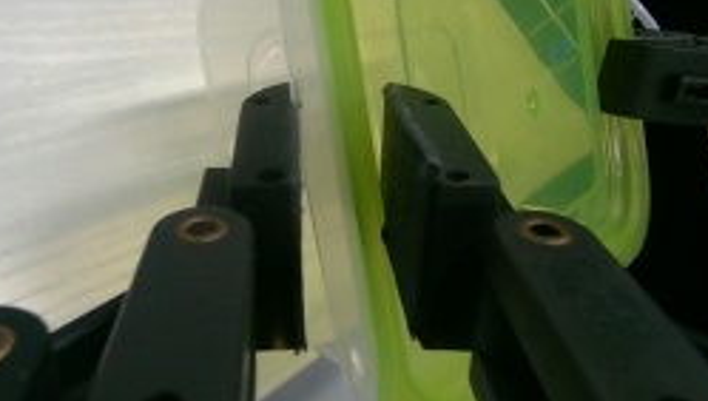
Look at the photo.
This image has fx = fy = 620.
Question: Find the container. Give the pixel, then the depth in cm.
Answer: (464, 27), 19.3 cm

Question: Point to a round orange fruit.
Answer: I don't see a round orange fruit.

Question: hey which is further back, the surface at (453, 240) or the surface at (581, 83)
Tell me briefly.
Answer: My answer is the surface at (581, 83).

Question: Need the farther of the surface at (152, 308) and the surface at (547, 78) from the camera. Tell me briefly.
Answer: I'd go with the surface at (547, 78).

